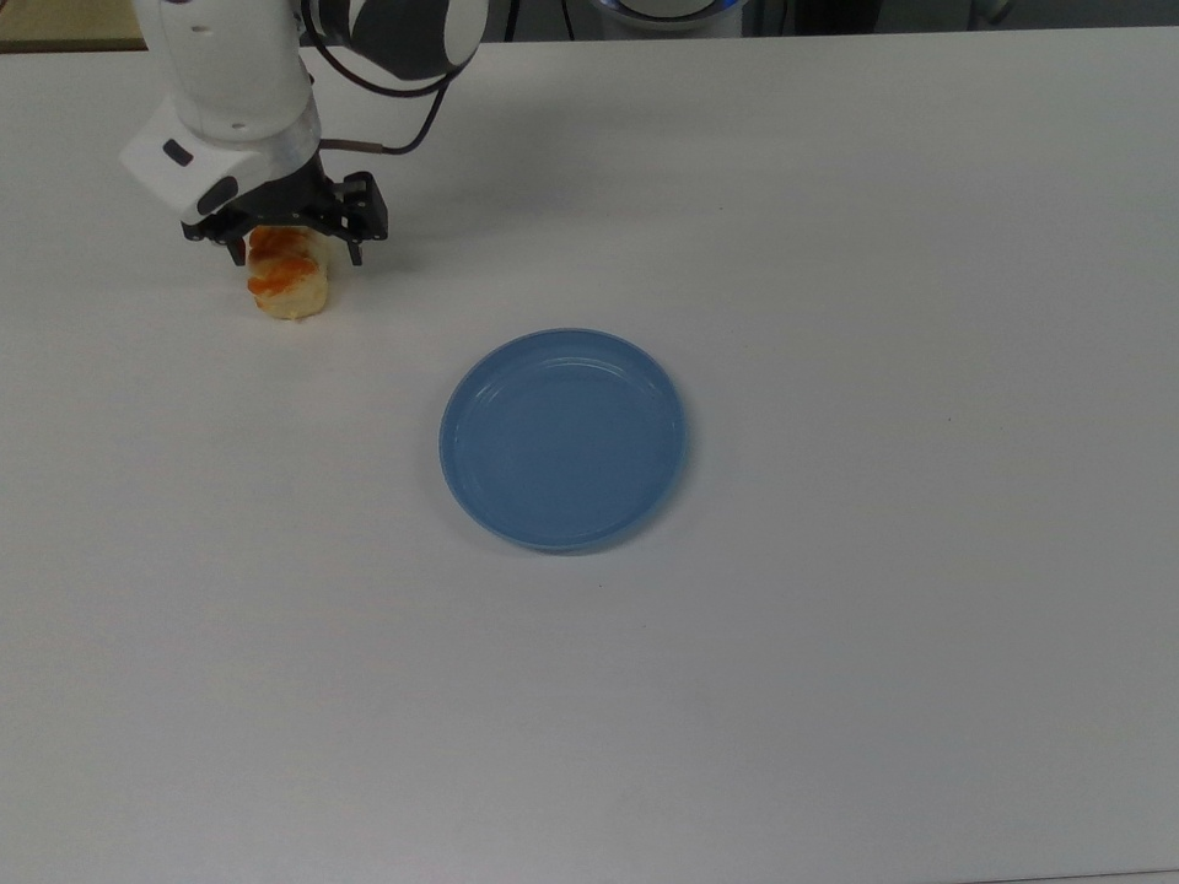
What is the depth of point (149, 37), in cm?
64.2
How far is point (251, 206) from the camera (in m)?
0.798
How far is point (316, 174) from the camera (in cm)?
80.7
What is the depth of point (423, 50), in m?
0.699
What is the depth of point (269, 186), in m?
0.776
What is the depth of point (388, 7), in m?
0.679
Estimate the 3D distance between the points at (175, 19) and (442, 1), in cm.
15.2
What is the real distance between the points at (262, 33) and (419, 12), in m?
0.092
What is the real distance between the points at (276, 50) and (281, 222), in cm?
22.4
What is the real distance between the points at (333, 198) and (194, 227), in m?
0.112
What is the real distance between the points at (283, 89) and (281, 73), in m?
0.017
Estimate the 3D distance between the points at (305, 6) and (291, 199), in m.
0.153
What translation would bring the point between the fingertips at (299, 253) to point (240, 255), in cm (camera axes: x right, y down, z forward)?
-3.9, 0.6, -2.4
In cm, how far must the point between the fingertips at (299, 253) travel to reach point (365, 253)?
5.7
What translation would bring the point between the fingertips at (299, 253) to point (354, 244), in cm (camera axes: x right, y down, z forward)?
5.5, -0.3, -2.2
